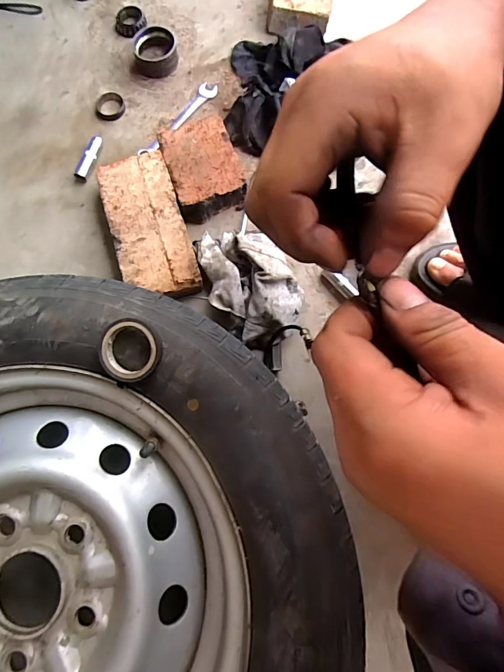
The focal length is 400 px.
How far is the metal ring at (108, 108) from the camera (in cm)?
69.6
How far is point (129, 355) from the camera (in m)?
0.365
